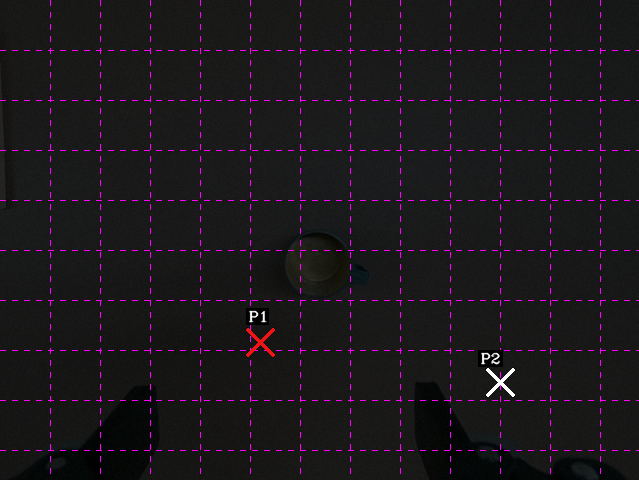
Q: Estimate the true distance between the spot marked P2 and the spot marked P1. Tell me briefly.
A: They're about 35.4 cm apart.
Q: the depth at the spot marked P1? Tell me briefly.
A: About 62.3 cm from the camera.
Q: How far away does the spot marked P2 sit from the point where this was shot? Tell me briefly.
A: Estimated at 64.0 cm.
